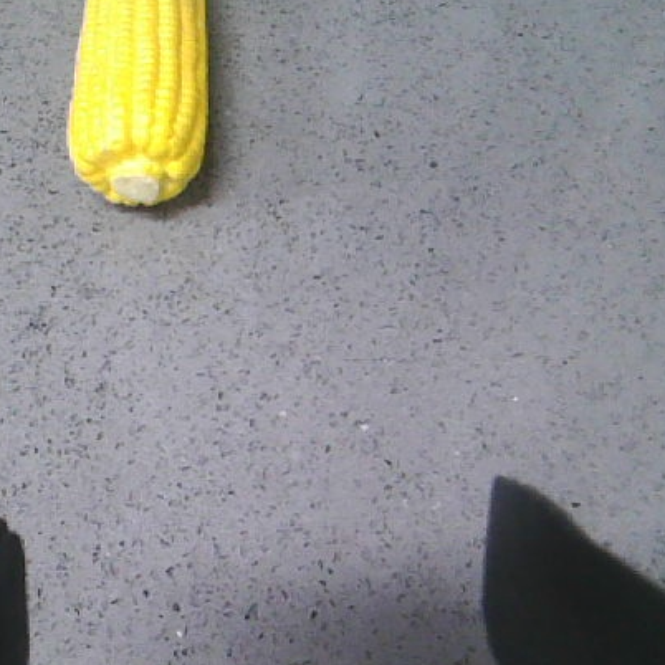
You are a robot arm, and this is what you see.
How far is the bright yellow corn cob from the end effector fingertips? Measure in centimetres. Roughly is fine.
About 22 cm straight-line.
